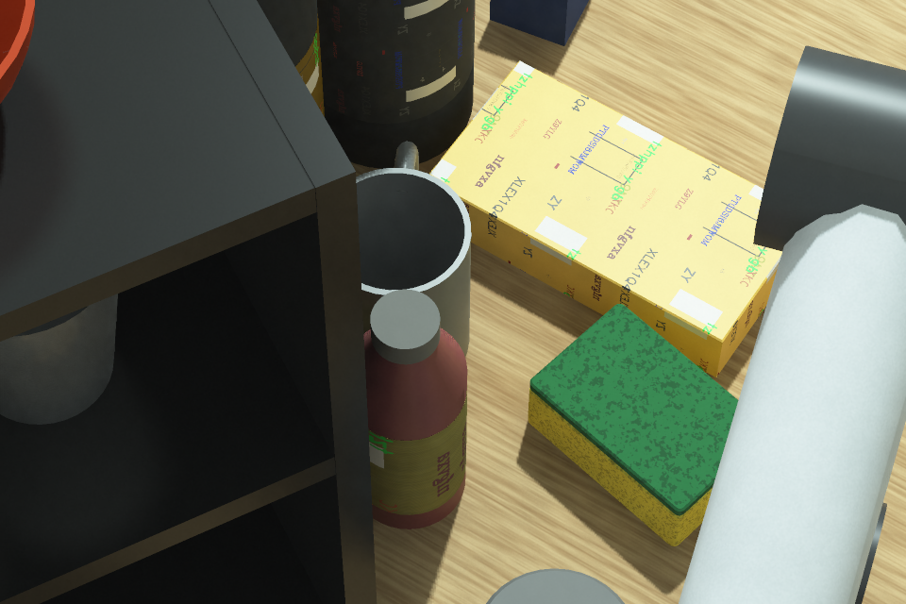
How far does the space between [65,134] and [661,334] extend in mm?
469

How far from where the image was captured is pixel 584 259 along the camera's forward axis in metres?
1.285

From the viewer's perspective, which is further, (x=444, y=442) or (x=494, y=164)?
(x=494, y=164)

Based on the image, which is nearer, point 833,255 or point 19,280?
point 833,255

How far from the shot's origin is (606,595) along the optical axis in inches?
44.28

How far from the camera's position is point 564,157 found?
1316 millimetres

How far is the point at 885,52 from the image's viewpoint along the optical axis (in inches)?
54.90

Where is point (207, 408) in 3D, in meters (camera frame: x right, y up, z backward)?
(-0.097, -0.042, -1.049)

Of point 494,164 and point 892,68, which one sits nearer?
point 892,68

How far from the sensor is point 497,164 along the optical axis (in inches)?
51.72

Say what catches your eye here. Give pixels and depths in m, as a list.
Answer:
- sponge (636, 420): 1.234 m

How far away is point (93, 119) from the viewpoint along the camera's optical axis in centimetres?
89.1

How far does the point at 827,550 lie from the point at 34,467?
1.500 ft

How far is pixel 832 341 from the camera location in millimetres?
667

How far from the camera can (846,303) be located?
66.9 centimetres

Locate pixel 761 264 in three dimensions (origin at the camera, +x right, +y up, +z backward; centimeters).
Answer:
(14.9, 1.8, -128.4)

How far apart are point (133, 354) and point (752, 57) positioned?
0.462 m
